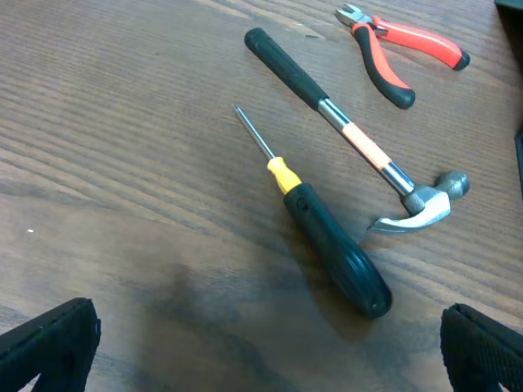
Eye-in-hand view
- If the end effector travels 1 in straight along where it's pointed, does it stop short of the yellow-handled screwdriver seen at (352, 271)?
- yes
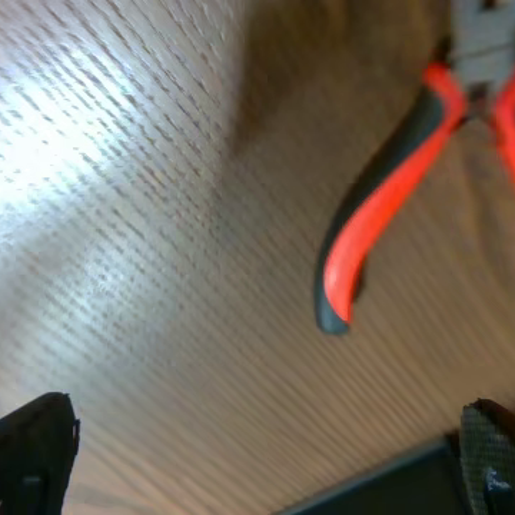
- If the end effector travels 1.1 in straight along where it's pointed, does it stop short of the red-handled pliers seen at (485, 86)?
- yes
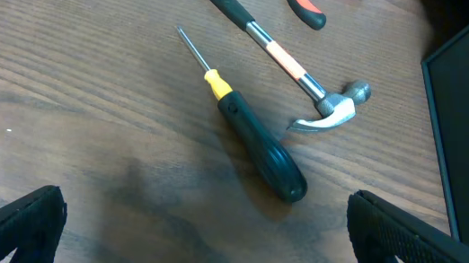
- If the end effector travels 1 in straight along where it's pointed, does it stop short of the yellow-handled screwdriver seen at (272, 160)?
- yes
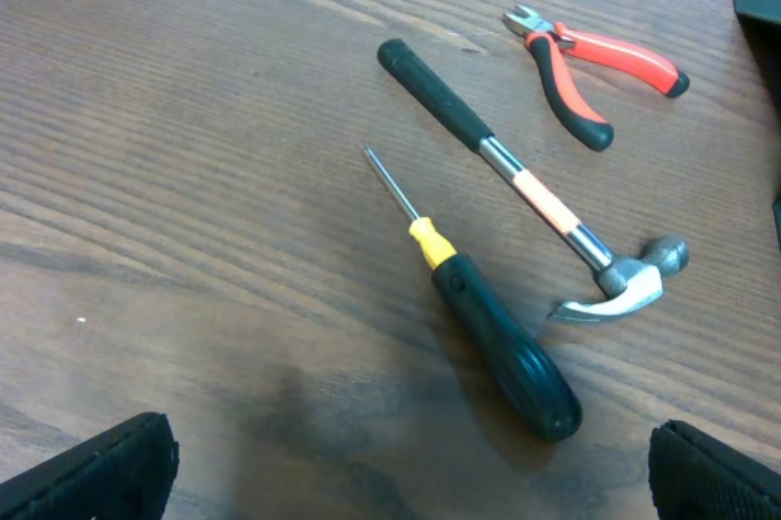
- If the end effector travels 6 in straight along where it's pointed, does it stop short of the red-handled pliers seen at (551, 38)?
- yes
